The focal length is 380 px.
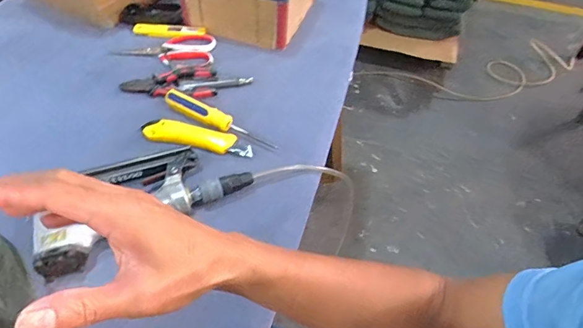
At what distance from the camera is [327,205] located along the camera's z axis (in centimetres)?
133.8

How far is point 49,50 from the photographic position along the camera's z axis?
703 mm

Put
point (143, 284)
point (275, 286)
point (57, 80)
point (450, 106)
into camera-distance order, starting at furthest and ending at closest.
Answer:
point (450, 106) > point (57, 80) > point (275, 286) > point (143, 284)

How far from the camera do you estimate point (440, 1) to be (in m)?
1.703

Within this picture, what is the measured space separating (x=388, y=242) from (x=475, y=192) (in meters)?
0.410

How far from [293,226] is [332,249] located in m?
0.813

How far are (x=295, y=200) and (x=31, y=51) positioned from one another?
0.574 m

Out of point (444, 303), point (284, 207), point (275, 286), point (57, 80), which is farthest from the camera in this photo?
point (57, 80)

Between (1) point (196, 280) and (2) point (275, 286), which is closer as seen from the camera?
(1) point (196, 280)

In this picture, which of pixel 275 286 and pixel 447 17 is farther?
pixel 447 17

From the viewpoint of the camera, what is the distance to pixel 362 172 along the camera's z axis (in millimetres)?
1470

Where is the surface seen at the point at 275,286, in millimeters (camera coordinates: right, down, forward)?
(-12, 92, 284)

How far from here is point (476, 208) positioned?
140.6cm

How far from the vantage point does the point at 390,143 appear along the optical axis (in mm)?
1630

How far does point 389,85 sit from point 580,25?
33.45 inches

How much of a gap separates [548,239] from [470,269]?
0.279m

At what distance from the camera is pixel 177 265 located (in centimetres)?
23.9

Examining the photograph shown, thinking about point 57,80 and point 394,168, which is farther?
point 394,168

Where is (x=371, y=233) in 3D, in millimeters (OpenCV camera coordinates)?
(269, 236, 1291)

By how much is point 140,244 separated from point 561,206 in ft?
5.008

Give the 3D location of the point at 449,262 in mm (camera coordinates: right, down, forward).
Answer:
(529, 329, 1282)

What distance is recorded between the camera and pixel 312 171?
1.796 ft

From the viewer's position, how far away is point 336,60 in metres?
0.756
